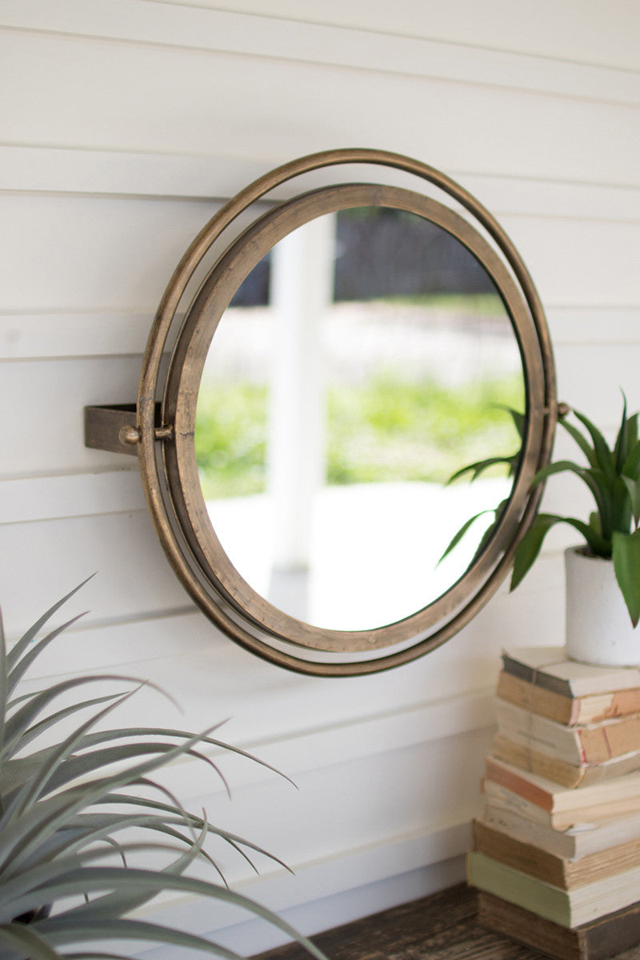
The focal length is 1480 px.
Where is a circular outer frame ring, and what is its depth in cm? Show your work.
Pixel: (168, 461)
Edges: (287, 664), (375, 154)
Size in pixels = √((375 − 287)² + (664 − 154)²) = 518 px
Physical size ≈ 46.6 cm
Distance = focal length × physical size / size in pixels = 1480 × 46.6 / 518 = 133.1 cm
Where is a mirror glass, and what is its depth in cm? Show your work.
Pixel: (357, 417)
Edges: (322, 627), (391, 210)
Size in pixels = √((391 − 322)² + (627 − 210)²) = 423 px
Physical size ≈ 39.7 cm
Distance = focal length × physical size / size in pixels = 1480 × 39.7 / 423 = 138.9 cm
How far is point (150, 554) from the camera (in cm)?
133.6
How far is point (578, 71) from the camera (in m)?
1.537
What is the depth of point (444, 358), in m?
1.438
